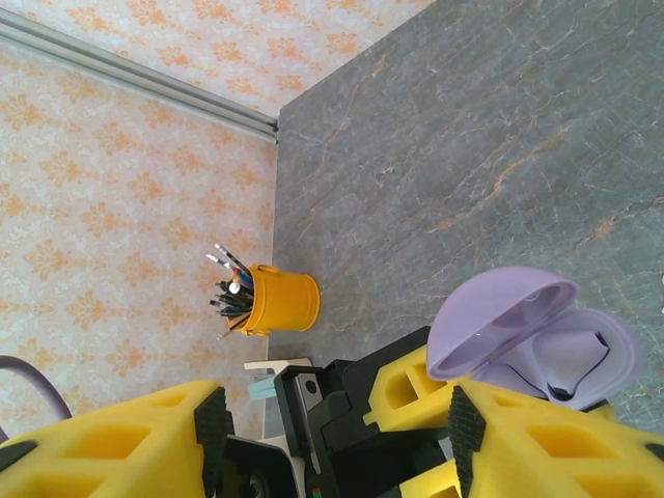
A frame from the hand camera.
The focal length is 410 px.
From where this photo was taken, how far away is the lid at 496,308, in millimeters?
Looks like 103 millimeters.
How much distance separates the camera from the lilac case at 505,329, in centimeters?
About 11.2 centimeters from the camera.
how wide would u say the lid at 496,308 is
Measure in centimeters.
About 2.3 centimeters across.
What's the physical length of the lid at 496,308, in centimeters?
around 4.0 centimeters
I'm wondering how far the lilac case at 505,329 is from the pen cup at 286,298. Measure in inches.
19.8 inches or so.
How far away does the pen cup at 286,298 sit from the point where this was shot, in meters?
The camera is 0.597 meters from the pen cup at 286,298.
